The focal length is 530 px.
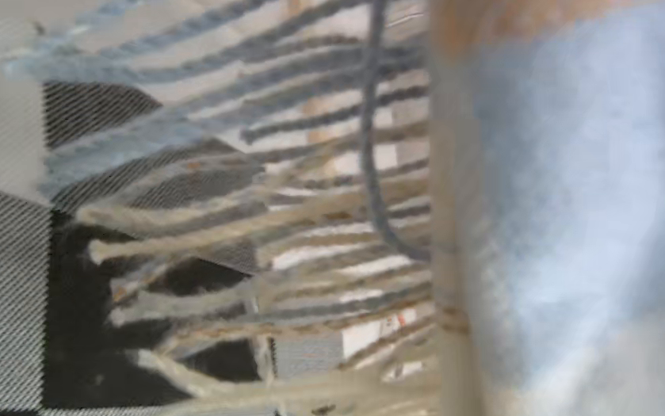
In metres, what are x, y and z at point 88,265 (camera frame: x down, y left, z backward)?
(0.023, 0.102, -0.224)

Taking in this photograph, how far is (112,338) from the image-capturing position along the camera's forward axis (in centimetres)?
22.7

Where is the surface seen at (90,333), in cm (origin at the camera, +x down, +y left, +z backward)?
(4.9, 9.9, -21.7)

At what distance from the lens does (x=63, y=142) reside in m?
0.226

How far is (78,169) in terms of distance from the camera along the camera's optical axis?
226mm

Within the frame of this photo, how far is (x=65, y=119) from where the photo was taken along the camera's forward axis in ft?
0.751

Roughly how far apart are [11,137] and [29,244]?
0.038 meters

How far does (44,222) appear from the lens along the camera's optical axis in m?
0.210

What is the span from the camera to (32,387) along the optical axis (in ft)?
0.625

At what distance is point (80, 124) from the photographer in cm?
23.6

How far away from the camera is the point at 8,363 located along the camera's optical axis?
184mm

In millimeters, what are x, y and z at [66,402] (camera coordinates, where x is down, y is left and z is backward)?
(71, 102, -201)

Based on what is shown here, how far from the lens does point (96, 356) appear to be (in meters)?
0.218
